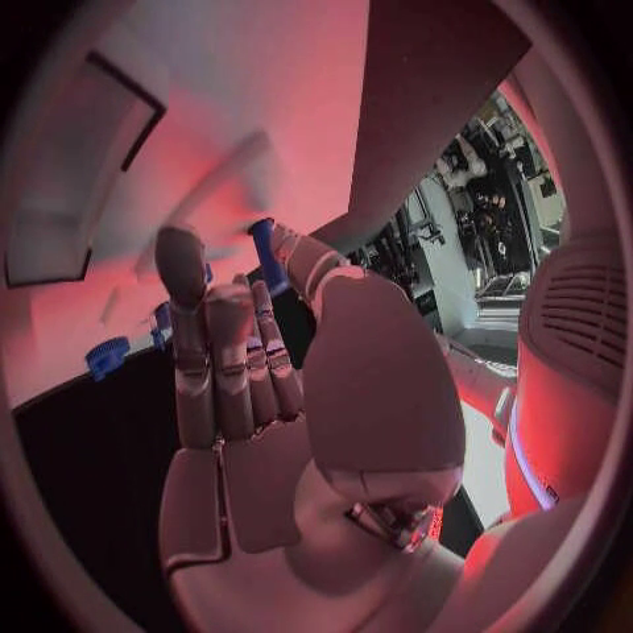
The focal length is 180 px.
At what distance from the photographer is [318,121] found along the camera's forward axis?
0.224ft

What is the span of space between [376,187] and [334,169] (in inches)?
3.86

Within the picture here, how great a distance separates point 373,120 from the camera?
8.0 centimetres

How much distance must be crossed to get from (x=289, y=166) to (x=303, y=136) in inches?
0.77

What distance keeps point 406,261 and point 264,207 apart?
22.02 inches

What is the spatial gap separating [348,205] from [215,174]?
6.60 inches

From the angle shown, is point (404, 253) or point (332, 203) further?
point (404, 253)

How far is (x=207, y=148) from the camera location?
0.052 m

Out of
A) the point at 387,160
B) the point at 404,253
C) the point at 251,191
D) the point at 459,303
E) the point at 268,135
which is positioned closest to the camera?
the point at 268,135

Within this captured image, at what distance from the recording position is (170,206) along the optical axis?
0.206 ft

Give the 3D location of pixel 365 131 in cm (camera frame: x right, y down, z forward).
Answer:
(3.4, -9.4, 8.7)

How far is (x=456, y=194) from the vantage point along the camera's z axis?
1.922 m

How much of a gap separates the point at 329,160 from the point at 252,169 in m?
0.055

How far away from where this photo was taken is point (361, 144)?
9.9 centimetres

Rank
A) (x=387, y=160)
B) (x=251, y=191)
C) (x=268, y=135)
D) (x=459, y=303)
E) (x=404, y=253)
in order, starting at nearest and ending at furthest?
(x=268, y=135)
(x=251, y=191)
(x=387, y=160)
(x=404, y=253)
(x=459, y=303)

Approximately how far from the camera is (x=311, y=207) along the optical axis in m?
0.155

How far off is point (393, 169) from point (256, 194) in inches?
5.90

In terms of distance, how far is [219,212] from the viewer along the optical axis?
8.8cm

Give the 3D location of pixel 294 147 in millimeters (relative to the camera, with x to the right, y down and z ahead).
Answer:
(-10, -71, 78)

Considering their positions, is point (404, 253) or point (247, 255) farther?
point (404, 253)

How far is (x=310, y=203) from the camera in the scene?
0.147 metres

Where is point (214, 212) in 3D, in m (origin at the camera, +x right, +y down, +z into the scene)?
(-0.056, -0.046, 0.085)
